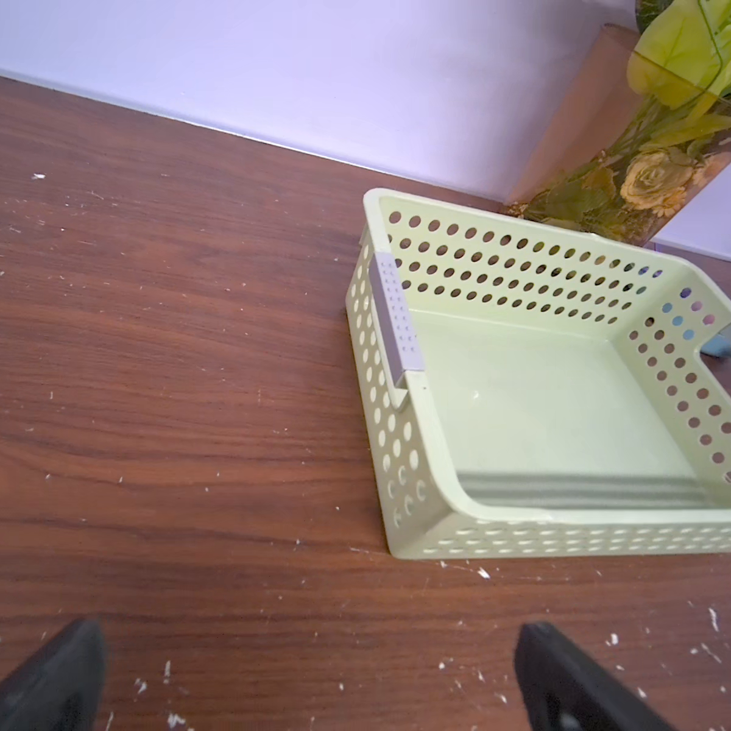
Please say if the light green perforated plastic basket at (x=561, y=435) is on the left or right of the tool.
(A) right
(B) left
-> A
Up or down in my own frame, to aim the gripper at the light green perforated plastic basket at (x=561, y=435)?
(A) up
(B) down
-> B
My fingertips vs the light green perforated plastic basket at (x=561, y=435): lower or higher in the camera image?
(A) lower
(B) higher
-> A
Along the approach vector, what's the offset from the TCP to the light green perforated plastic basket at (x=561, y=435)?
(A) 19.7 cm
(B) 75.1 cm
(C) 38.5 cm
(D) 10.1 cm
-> A
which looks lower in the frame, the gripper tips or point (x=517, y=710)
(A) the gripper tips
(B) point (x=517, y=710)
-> B
